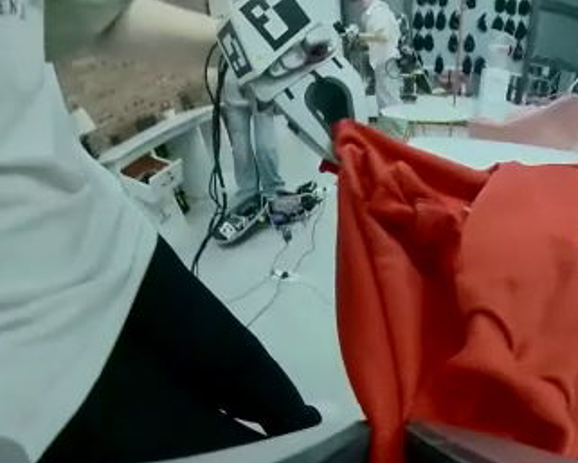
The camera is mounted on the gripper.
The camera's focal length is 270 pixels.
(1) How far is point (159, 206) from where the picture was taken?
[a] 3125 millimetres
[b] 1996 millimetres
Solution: b
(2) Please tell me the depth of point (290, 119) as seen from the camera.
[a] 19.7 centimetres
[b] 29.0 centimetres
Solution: b
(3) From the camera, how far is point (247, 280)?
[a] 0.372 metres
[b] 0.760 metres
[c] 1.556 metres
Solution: c
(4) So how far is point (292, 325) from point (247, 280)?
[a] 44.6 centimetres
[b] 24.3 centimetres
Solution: a
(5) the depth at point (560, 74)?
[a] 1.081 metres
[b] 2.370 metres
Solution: b
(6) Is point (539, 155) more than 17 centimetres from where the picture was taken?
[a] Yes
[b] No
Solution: a
